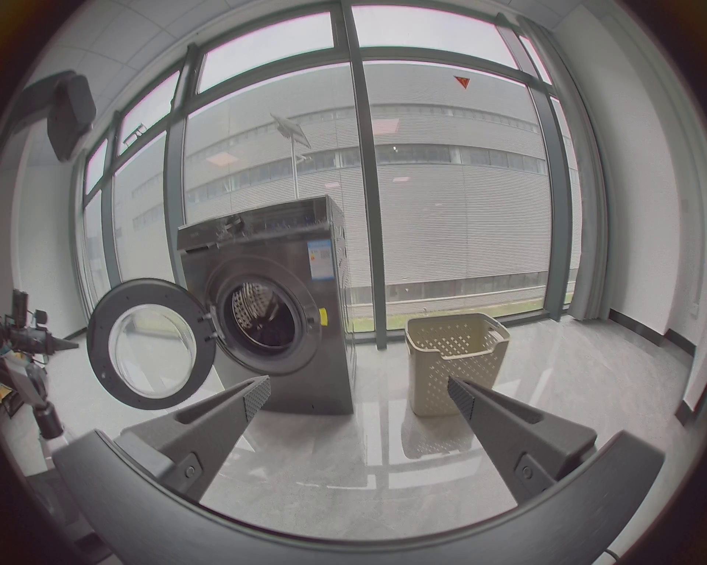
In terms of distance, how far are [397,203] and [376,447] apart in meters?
1.17

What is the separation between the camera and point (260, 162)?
1054 mm

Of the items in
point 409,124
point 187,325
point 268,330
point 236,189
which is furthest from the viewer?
point 236,189

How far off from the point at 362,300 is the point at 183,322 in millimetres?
939

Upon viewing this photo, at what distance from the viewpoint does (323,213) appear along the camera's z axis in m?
0.50

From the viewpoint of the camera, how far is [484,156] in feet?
3.08

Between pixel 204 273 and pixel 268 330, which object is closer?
pixel 204 273

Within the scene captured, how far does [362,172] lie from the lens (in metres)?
0.94

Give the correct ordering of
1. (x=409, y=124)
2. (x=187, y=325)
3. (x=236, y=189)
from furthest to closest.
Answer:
1. (x=236, y=189)
2. (x=409, y=124)
3. (x=187, y=325)

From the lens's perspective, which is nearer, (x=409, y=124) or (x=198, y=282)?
(x=198, y=282)

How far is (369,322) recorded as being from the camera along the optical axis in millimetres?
1259

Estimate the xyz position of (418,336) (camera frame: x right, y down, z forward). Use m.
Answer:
(0.283, 0.239, 0.798)

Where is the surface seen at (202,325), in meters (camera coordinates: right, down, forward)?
(-0.526, 0.150, 0.550)

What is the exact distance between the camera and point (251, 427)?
62.6 centimetres

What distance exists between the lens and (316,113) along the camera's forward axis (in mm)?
965

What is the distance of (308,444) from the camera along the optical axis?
1.862ft

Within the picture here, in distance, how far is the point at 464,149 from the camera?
3.075ft

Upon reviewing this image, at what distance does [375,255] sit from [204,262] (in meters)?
0.80

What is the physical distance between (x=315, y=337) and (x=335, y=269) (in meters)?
0.24

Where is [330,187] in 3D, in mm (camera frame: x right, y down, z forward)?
(-143, -575, 1083)

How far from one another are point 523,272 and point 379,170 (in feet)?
4.11

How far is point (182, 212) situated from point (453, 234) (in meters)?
1.95

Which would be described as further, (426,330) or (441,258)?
(441,258)
